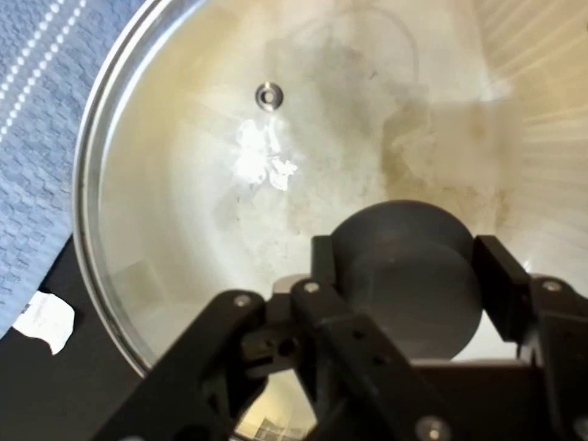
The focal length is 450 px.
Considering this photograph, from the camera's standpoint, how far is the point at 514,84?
0.750 ft

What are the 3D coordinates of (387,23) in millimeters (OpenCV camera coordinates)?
(49, -103, 232)

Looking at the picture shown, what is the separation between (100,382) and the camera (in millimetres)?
334

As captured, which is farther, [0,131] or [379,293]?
[0,131]

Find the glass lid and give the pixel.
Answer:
(322, 153)

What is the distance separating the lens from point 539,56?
0.214 meters

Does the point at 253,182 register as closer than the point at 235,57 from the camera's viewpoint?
No

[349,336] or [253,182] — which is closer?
[349,336]

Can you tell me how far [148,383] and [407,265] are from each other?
8.8cm

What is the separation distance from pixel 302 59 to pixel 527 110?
0.122 metres

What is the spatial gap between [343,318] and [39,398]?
32.6 centimetres

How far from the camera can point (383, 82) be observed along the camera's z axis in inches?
9.61

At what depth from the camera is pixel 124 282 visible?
226 mm

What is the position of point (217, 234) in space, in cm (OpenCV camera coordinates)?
(-4.4, 0.8, 26.5)

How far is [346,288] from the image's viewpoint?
5.95 inches

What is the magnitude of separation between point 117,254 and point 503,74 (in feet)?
0.709

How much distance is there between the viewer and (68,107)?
0.256 m

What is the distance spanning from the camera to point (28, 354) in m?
0.325
